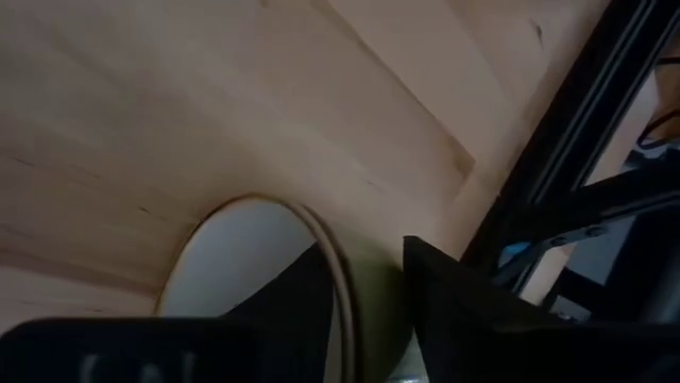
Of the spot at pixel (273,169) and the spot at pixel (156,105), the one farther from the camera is the spot at pixel (273,169).
